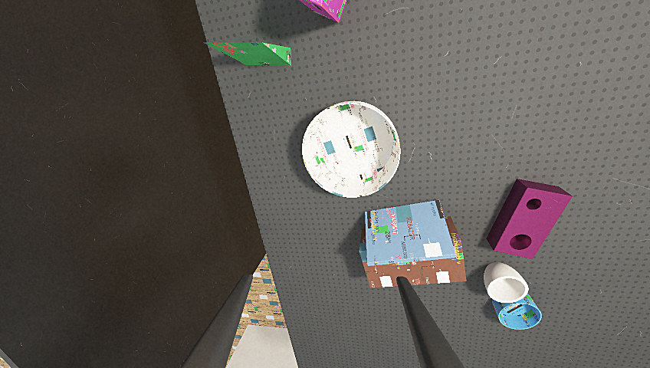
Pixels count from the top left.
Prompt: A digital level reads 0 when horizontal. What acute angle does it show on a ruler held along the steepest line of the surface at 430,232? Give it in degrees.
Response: Approximately 67°

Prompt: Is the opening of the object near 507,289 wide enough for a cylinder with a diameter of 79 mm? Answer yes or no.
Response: No

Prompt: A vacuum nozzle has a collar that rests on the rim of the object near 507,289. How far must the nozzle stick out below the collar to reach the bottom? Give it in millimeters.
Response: Approximately 30 mm

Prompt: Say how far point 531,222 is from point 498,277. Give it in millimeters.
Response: Approximately 84 mm

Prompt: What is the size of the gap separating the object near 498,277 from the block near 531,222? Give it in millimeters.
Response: Approximately 25 mm

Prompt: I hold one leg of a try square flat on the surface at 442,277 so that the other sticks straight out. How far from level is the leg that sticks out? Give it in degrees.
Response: Approximately 90°

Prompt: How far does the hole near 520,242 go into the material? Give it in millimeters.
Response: Approximately 22 mm

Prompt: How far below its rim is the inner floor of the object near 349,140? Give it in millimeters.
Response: Approximately 42 mm

